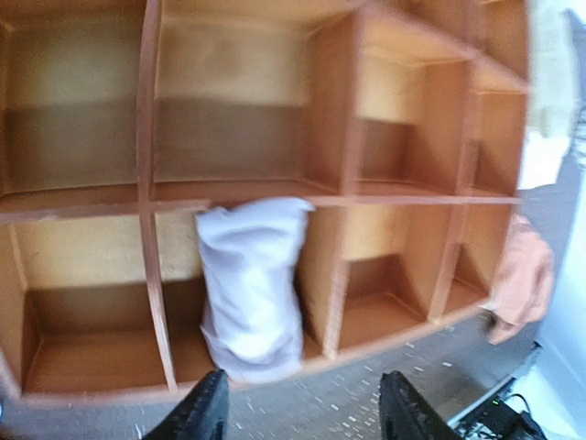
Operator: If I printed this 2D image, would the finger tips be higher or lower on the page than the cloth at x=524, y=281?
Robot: Lower.
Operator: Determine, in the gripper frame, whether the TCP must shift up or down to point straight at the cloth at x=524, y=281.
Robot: Down.
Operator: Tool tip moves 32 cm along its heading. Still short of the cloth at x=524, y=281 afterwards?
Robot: No.
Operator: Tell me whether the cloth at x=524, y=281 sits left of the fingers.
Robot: No.
